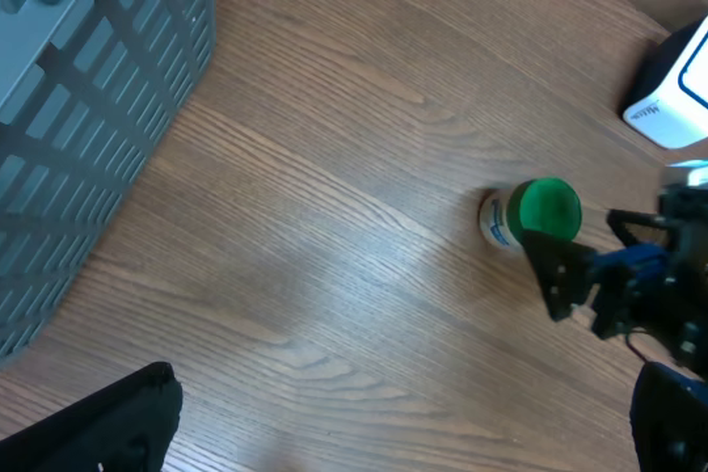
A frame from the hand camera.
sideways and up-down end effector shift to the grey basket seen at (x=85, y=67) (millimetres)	137 to the left and 57 up
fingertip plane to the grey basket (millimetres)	136
